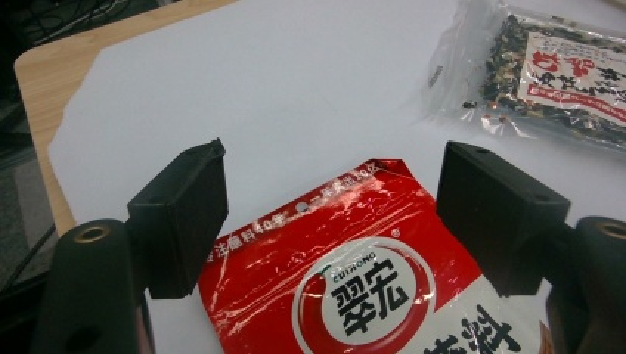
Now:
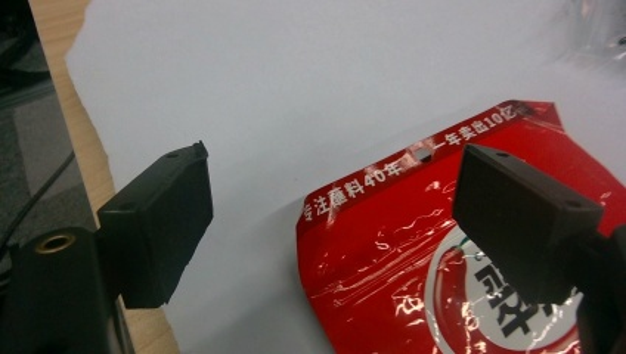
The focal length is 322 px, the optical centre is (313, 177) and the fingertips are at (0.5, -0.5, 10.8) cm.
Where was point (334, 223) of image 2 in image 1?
[229, 263]
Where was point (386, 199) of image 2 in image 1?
[269, 243]
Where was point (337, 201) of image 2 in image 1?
[234, 245]
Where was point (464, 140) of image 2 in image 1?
[335, 192]
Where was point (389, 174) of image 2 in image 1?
[274, 223]
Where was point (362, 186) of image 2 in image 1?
[254, 233]
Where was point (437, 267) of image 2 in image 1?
[302, 291]
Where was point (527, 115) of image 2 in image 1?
[384, 170]
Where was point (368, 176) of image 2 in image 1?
[259, 225]
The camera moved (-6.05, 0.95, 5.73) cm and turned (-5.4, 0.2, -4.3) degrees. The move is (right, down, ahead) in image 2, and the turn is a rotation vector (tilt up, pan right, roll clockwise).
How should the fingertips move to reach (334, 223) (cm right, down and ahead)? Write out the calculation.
Match in image 1: (229, 263)
Lens distortion: small
With the camera's turn undone = (229, 263) rotated by (5.4, -0.2, 4.3) degrees = (224, 225)
Disparity in x = 224 - 334 = -110 px
Pixels from centre = 224 - 313 = -89 px
Depth = (focal length * move right - pixels from centre * move ahead) / disparity = (322 * (-6.05) - (-89) * 5.73) / (-110) = (-1948.1 - (-509.97)) / (-110) = -1438.13 / (-110) = 13.1 cm
Right of the camera = (x - centre x) * depth / focal length = (334 - 313) * 13.1 / 322 = 0.9 cm
Down from the camera = (y - centre y) * depth / focal length = (223 - 177) * 13.1 / 322 = 1.9 cm
Offset = (right, down, depth) - fingertips = (0.9, 1.9, 13.1) - (0.5, -0.5, 10.8) = (0.4, 2.4, 2.3) cm
Is that point where the fingertips would close? no
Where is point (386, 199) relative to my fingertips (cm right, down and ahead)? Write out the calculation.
Match in image 1: (269, 243)
Lens distortion: small
With the camera's turn undone = (269, 243) rotated by (5.4, -0.2, 4.3) degrees = (265, 208)
Disparity in x = 265 - 386 = -121 px
Pixels from centre = 265 - 313 = -48 px
Depth = (focal length * move right - pixels from centre * move ahead) / disparity = (322 * (-6.05) - (-48) * 5.73) / (-121) = (-1948.1 - (-275.04)) / (-121) = -1673.06 / (-121) = 13.8 cm
Right of the camera = (x - centre x) * depth / focal length = (386 - 313) * 13.8 / 322 = 3.1 cm
Down from the camera = (y - centre y) * depth / focal length = (199 - 177) * 13.8 / 322 = 0.9 cm
Offset = (right, down, depth) - fingertips = (3.1, 0.9, 13.8) - (0.5, -0.5, 10.8) = (2.6, 1.4, 3.0) cm
Is that point where the fingertips would close? no
